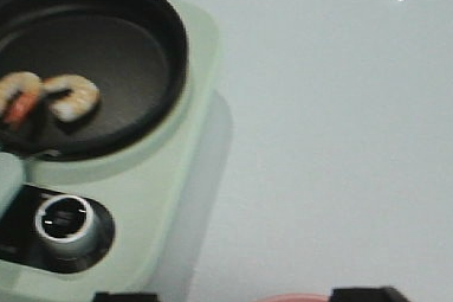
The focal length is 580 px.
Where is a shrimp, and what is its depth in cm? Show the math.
Pixel: (78, 102)
Opposite edges: (51, 103), (97, 87)
Size in pixels = √((97 − 51)² + (103 − 87)²) = 49 px
Real size ≈ 3.4 cm
Depth = focal length × real size ÷ size in pixels = 580 × 3.4 ÷ 49 = 40.2 cm
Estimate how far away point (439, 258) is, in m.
0.411
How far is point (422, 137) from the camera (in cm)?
47.0
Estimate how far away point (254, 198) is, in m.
0.433
